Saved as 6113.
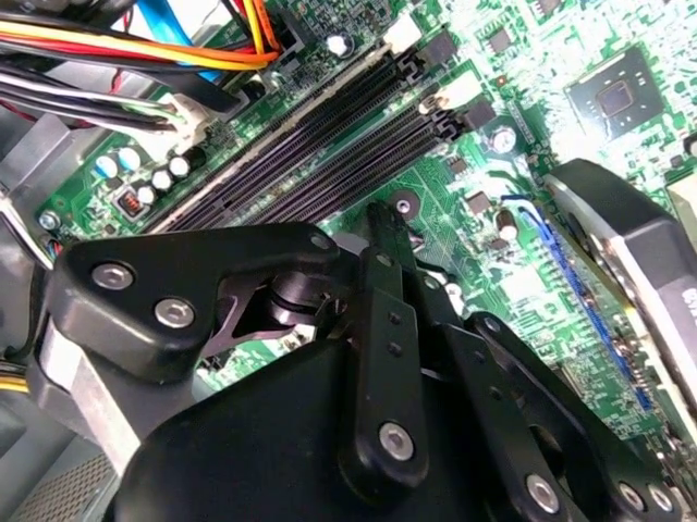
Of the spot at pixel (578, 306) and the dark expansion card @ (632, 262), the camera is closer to the dark expansion card @ (632, 262).
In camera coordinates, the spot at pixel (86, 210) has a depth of 16.8 centimetres.
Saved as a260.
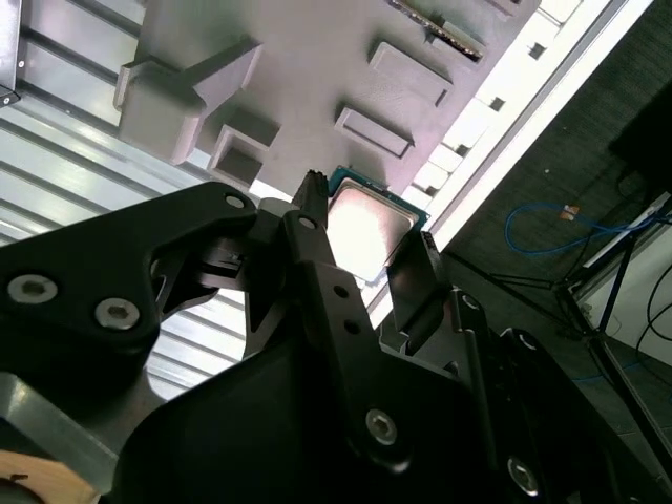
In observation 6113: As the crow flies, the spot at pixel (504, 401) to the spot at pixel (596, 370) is 11.9 centimetres.
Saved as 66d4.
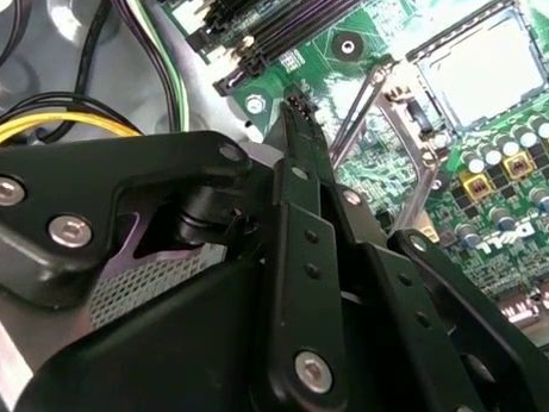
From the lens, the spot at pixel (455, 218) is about 22.3 centimetres away.
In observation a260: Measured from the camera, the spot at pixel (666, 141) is 111.4 centimetres away.
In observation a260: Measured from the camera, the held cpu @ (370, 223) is 14.8 centimetres away.
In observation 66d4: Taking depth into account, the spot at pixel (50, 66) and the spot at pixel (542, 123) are 20.7 centimetres apart.
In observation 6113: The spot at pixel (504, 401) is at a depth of 8.4 centimetres.
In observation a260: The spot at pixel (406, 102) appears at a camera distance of 29.1 centimetres.
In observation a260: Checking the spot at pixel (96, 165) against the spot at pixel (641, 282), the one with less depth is the spot at pixel (96, 165).
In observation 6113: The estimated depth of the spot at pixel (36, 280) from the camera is 19.7 centimetres.
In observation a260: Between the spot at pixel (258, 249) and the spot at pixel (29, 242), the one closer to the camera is the spot at pixel (29, 242).
